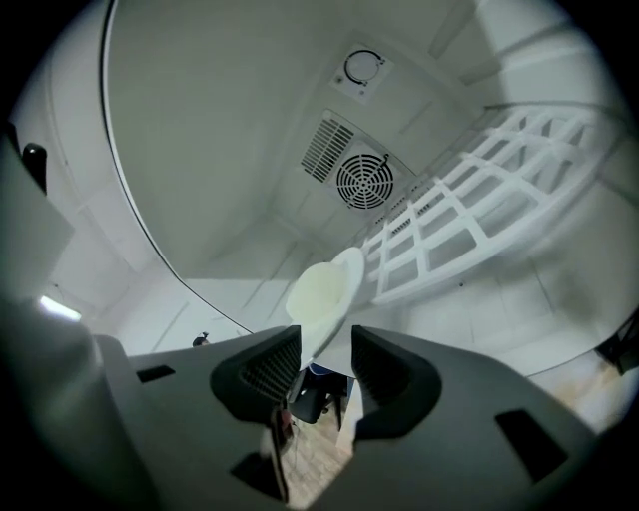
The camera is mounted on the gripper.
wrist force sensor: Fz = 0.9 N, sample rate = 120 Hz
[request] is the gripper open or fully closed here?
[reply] It's partly open, with a gap between the two black fingers.
[request] camera-to-point at (269, 175) minus camera-to-point at (367, 170)?
[reply] 0.06 meters.
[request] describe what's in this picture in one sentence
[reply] A gripper with black fingers has a white, rounded dish-like object at its tips, in front of a pale compartment with a vent, a round fan grille and a white lattice rack.
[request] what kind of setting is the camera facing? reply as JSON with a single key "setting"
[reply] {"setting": "inside of a white appliance-like compartment"}
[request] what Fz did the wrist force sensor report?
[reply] The wrist force sensor reported an Fz of 0.9 N.
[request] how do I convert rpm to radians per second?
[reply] Multiply the rpm by 2π/60, which is about 0.1047.
[request] What distance is the point at (392, 127) from the camera at?
[reply] 0.14 meters.
